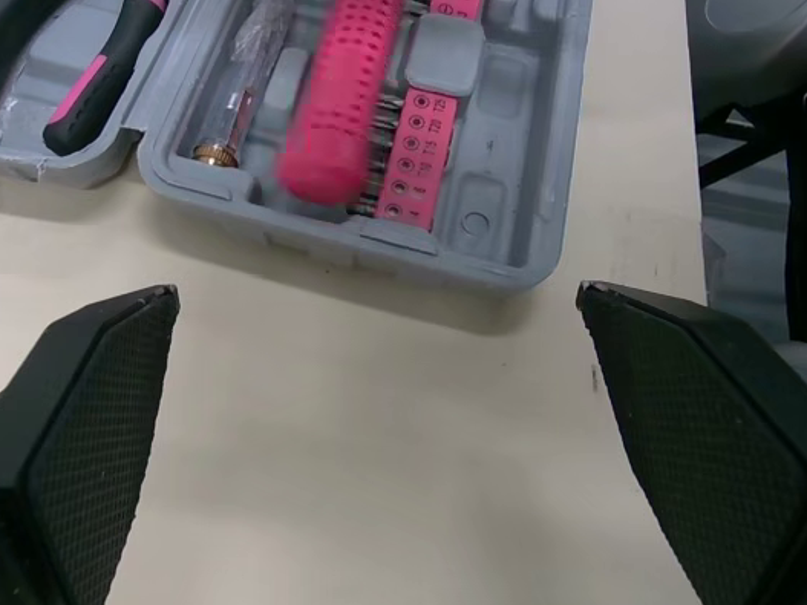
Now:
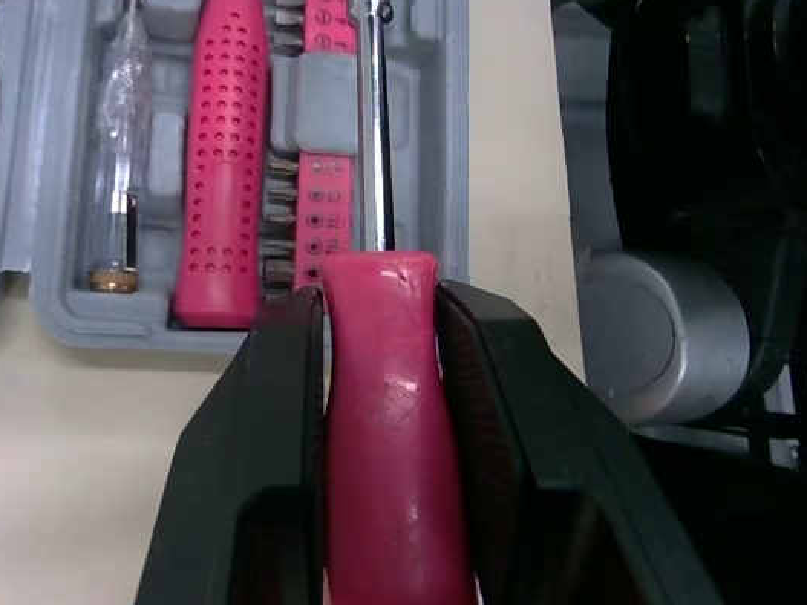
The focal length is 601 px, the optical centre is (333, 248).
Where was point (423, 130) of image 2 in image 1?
[535, 100]
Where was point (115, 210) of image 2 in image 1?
[231, 106]
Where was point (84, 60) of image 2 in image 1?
out of view
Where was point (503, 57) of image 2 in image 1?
[630, 68]
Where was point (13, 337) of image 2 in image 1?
[115, 214]
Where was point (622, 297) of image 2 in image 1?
hidden
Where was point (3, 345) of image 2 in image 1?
[105, 219]
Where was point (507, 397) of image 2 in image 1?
on the gripper
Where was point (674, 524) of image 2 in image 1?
on the gripper
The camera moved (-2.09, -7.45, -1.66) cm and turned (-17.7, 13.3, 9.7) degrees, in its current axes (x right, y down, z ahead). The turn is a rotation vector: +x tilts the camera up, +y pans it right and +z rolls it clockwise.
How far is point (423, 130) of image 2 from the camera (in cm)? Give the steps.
Same point in image 1: (535, 100)
Lens distortion: small
Without the rotation = (535, 100) rotated by (17.7, -13.3, -9.7) degrees = (359, -132)
Disparity in y = -132 - 130 = -262 px
Pixels from centre = -132 - 248 = -380 px
Depth = (focal length * move down - pixels from centre * move ahead) / disparity = (601 * (-7.45) - (-380) * (-1.66)) / (-262) = (-4477.45 - 630.8) / (-262) = -5108.25 / (-262) = 19.5 cm
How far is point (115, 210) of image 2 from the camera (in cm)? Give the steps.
Same point in image 1: (231, 106)
Lens distortion: small
Without the rotation = (231, 106) rotated by (17.7, -13.3, -9.7) degrees = (6, -97)
Disparity in y = -97 - 210 = -307 px
Pixels from centre = -97 - 248 = -345 px
Depth = (focal length * move down - pixels from centre * move ahead) / disparity = (601 * (-7.45) - (-345) * (-1.66)) / (-307) = (-4477.45 - 572.7) / (-307) = -5050.15 / (-307) = 16.4 cm
